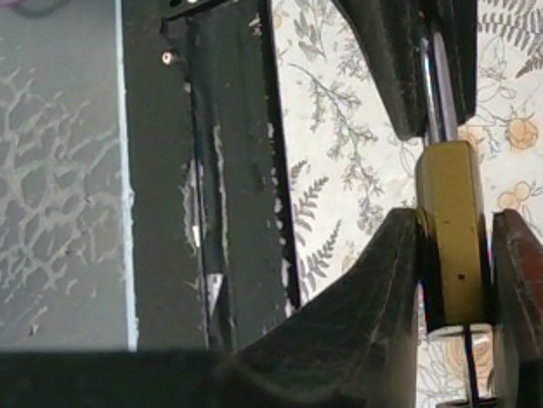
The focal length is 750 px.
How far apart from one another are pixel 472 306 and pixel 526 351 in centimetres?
4.2

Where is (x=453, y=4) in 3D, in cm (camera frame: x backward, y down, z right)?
(-13.7, -3.8, 3.4)

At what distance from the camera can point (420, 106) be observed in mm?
151

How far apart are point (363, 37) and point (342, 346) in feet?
0.314

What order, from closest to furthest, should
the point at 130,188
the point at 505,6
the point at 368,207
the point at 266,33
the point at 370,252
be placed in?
the point at 370,252 → the point at 505,6 → the point at 368,207 → the point at 266,33 → the point at 130,188

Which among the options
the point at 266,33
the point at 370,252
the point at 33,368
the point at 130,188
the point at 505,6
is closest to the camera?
the point at 33,368

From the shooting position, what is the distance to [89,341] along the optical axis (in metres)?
0.563

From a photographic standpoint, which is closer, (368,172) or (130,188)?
(368,172)

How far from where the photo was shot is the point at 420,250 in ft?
0.417

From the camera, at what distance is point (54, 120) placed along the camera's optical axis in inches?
24.49

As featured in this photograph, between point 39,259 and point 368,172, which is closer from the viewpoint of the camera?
point 368,172

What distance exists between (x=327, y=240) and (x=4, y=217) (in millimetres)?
289

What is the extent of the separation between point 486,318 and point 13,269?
0.548 m

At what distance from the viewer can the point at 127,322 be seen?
21.44 inches

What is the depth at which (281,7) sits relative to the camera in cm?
50.8

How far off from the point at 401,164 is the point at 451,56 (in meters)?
0.296

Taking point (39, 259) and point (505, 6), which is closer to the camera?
point (505, 6)

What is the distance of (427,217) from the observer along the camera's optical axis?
127 mm

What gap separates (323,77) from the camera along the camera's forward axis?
1.574 ft

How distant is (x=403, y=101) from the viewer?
0.150 metres

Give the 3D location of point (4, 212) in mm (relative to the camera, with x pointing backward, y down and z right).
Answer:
(-639, 4, -195)

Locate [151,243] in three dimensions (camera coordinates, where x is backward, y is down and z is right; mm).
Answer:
(-541, 25, -75)

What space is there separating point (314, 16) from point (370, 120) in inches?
3.41
